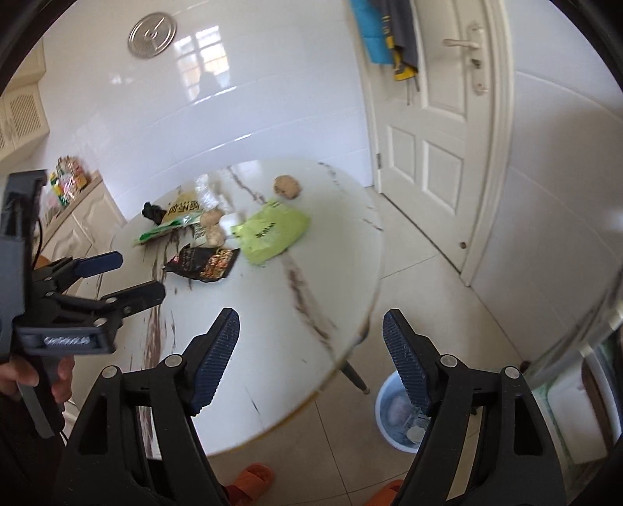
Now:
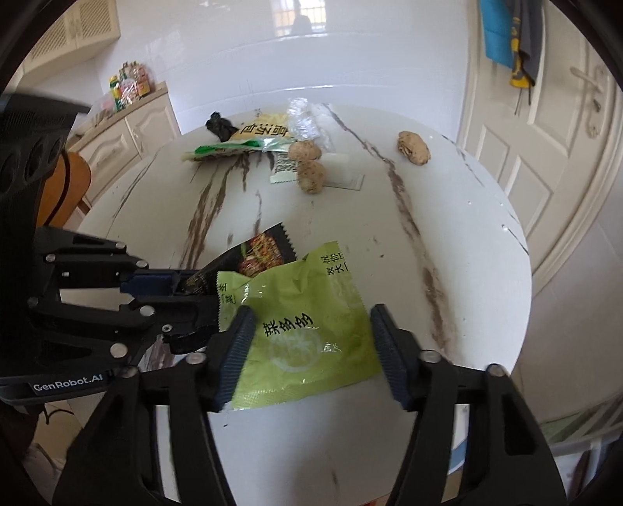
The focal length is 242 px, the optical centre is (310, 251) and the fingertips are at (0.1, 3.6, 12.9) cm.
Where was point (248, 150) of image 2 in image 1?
[175, 228]
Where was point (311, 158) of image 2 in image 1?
[214, 223]
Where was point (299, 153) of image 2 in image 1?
[207, 221]
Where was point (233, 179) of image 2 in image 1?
[171, 251]
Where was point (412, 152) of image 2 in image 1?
[284, 191]
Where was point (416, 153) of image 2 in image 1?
[287, 191]
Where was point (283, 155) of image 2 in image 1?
[198, 225]
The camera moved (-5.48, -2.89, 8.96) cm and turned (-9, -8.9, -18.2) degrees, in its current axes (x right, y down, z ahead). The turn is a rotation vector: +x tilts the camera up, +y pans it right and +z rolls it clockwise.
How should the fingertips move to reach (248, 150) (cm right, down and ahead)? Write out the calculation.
Same point in image 1: (175, 228)
Lens distortion: too large to triangulate
Depth ≈ 25.7 cm
Right of the camera ≈ -7.2 cm
Down from the camera ≈ -11.7 cm
Offset = (right, down, depth) - fingertips = (-7.2, -11.7, 25.7) - (0.1, 3.6, 12.9) = (-7.3, -15.3, 12.8) cm
Is that point where the fingertips would close? no
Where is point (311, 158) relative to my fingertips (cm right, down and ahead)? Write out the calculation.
Same point in image 1: (214, 223)
Lens distortion: too large to triangulate
Depth ≈ 23.0 cm
Right of the camera ≈ 0.1 cm
Down from the camera ≈ -9.4 cm
Offset = (right, down, depth) - fingertips = (0.1, -9.4, 23.0) - (0.1, 3.6, 12.9) = (0.0, -13.0, 10.1) cm
Is that point where the fingertips would close? no
